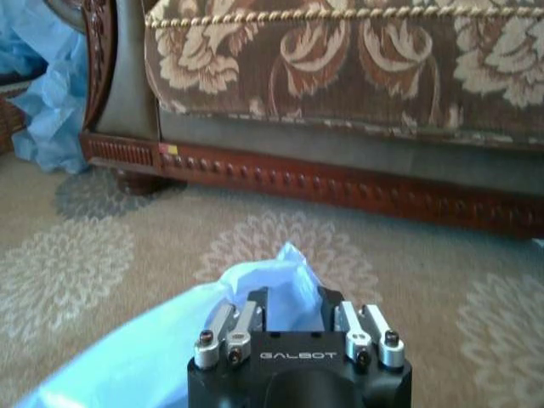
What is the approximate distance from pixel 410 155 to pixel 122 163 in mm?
793

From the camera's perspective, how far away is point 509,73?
49.3 centimetres

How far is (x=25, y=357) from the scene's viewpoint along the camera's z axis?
514 mm

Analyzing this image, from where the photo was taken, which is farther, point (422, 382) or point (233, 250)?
point (233, 250)

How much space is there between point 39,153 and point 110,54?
1.555ft

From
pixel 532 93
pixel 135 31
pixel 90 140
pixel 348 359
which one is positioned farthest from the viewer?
pixel 90 140

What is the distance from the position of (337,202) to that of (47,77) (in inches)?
40.00

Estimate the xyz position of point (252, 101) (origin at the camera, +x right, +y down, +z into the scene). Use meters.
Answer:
(-0.047, -0.176, 0.600)

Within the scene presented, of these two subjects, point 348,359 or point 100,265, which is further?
point 100,265

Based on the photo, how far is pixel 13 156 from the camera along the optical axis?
1.03 meters

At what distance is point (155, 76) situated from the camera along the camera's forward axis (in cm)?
63.0

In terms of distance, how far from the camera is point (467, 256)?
724mm

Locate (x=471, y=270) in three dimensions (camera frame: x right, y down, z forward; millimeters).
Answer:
(493, 114, 689)

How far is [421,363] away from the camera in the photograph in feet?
1.72

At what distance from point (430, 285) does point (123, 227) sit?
2.685 feet

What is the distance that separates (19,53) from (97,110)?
55.6 cm

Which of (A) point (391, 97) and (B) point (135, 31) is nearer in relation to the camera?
(A) point (391, 97)

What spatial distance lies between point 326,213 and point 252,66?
0.42 m

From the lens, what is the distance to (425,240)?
2.529 ft

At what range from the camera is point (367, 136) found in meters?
0.66

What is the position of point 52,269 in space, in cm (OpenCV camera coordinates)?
(-53.8, 10.7, 66.4)

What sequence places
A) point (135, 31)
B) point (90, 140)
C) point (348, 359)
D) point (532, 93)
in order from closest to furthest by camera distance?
point (348, 359), point (532, 93), point (135, 31), point (90, 140)

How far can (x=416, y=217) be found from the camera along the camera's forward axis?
70.2cm
